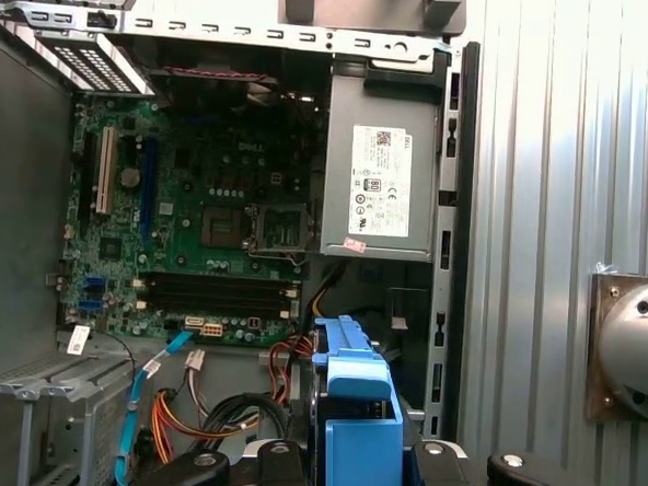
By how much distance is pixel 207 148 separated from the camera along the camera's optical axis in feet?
1.447

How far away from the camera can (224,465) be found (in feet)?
0.332

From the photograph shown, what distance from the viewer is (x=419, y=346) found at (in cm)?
33.6

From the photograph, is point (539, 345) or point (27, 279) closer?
point (27, 279)

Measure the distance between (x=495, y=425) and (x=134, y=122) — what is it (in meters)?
0.497

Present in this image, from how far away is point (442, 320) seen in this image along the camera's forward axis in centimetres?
29.4

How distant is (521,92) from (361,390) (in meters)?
0.473

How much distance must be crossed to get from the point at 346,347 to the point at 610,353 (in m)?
0.430

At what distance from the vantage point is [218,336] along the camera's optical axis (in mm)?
428

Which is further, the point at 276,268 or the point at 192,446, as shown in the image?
the point at 276,268

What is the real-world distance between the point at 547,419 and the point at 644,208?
0.261m

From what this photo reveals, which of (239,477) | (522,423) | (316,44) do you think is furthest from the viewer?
(522,423)

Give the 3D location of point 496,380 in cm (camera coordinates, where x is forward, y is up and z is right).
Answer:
(46.7, -15.0, 18.8)

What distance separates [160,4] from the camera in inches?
18.38

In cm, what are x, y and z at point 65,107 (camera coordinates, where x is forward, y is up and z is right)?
(42.4, 13.3, -25.5)

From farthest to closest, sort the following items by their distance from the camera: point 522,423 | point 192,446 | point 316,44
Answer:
1. point 522,423
2. point 192,446
3. point 316,44

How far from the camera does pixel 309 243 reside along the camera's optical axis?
41.6 cm

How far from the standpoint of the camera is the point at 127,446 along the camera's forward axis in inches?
14.30

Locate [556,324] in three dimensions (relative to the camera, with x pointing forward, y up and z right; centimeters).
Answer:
(47.4, -9.0, 25.7)

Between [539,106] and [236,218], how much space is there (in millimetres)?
356

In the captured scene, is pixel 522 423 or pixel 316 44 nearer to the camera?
pixel 316 44

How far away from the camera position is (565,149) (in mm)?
485

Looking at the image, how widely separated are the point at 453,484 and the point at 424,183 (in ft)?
0.792
